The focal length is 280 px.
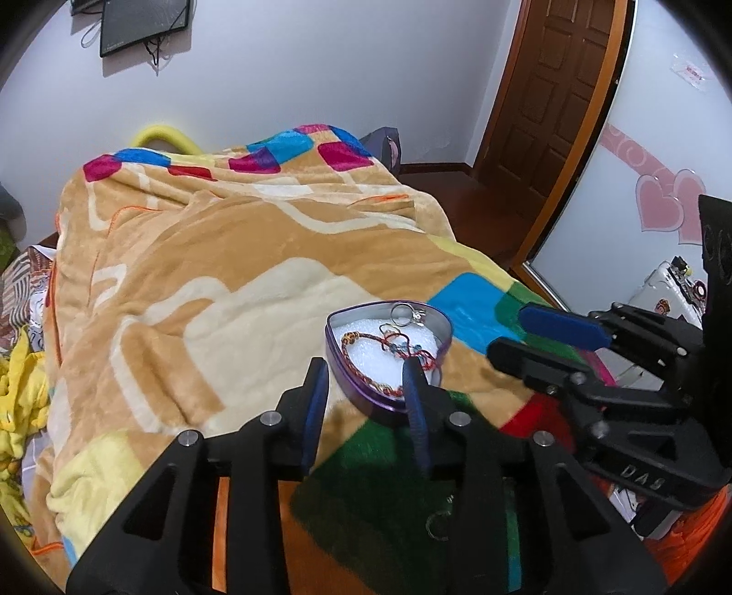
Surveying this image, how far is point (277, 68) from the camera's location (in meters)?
0.919

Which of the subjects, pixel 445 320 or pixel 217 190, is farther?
pixel 217 190

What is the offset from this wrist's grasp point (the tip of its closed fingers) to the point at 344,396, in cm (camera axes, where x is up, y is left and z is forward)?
(-3.9, 1.6, 6.7)

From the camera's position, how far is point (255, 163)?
1.924 ft

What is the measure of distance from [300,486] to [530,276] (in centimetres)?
130.1

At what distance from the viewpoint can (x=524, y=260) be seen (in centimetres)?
115.3

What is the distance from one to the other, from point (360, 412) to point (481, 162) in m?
2.179

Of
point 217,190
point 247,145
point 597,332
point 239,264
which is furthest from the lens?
point 247,145

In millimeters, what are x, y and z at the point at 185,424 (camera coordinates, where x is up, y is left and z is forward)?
(-94, 132, 157)

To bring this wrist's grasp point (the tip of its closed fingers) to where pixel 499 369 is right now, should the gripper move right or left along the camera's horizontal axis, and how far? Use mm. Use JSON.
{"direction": "right", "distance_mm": 65}

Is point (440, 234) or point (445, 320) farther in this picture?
point (440, 234)

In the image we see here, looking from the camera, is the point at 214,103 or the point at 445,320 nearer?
the point at 445,320

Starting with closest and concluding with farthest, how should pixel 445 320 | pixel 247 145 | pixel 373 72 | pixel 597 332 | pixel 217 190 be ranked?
pixel 597 332, pixel 445 320, pixel 217 190, pixel 247 145, pixel 373 72

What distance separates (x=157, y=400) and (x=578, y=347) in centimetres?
28.9

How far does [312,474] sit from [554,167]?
1.920m

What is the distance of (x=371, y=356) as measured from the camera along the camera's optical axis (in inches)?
8.10

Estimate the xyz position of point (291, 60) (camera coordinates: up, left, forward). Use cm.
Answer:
(106.7, 34.2, 91.5)

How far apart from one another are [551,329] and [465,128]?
211.7 cm

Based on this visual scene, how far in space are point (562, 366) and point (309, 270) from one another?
0.784ft

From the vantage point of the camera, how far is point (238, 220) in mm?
284

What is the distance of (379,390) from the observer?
6.79 inches

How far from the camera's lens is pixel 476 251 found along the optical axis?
14.59 inches

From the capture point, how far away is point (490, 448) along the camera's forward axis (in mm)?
64

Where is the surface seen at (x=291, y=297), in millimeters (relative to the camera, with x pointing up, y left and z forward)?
(-3, 71, 261)

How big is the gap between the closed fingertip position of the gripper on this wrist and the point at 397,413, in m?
0.063

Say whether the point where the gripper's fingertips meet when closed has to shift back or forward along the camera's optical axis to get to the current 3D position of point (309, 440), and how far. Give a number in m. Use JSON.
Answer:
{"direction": "back", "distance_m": 0.053}

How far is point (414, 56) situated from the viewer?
1.132 m
